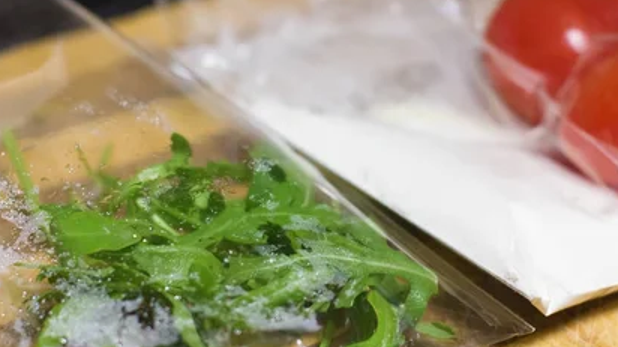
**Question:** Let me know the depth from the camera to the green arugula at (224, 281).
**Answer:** The depth is 34.2 cm.

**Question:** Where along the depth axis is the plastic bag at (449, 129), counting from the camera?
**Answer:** Roughly 41.9 cm.

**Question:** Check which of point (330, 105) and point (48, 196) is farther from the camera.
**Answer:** Point (330, 105) sits farther back.

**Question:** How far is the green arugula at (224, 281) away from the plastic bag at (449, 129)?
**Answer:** Straight line: 9.8 cm.

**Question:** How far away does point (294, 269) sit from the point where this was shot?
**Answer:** Maybe 34.6 cm.

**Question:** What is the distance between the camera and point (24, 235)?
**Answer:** That's 35.4 cm.

